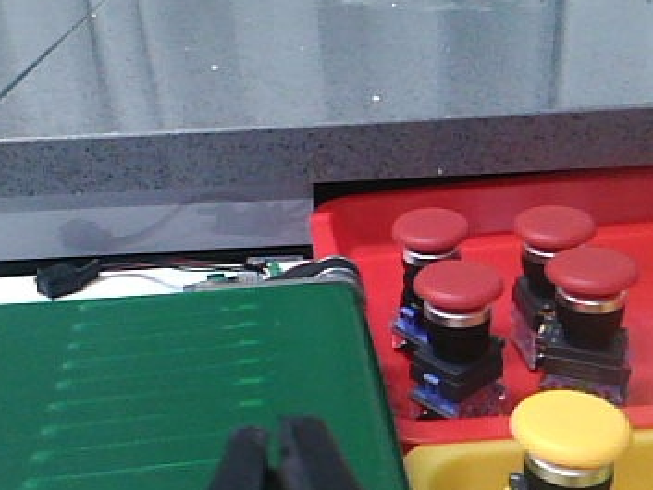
Query: the yellow button @ [566, 428], width
Result: That'd be about 3.7cm.
Query: Of the yellow tray @ [461, 479] and the yellow button @ [566, 428], which is a longer way from the camera?
Result: I'd go with the yellow tray.
